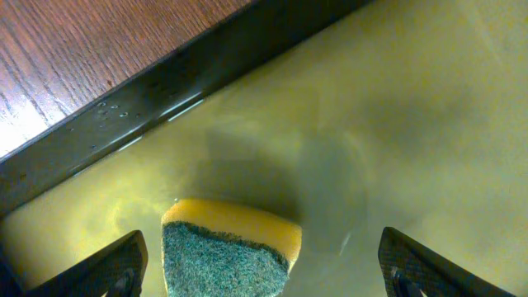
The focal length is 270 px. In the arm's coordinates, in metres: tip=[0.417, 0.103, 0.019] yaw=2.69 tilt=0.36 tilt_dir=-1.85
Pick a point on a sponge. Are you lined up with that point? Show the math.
Sponge: at (232, 244)
Where the gripper would land: (261, 244)
Gap right in the image ≈ -0.010 m
Gap up in the image ≈ 0.001 m
Image right, in the arm's axes = (cos(yaw), sin(yaw)) = (cos(2.69), sin(2.69)) = (-0.900, 0.436)
Image up, in the arm's axes = (-sin(yaw), cos(yaw)) = (-0.436, -0.900)
Move = gap right × image right + gap up × image up = -0.010 × (-0.900, 0.436) + 0.001 × (-0.436, -0.900) = (0.009, -0.005) m
New position = tip + move = (0.417, 0.103) + (0.009, -0.005) = (0.426, 0.098) m
Distance to move = √(0.009² + (-0.005)²) = 0.010 m
Lined up (within 0.02 m)? 0.010 < 0.02, so yes
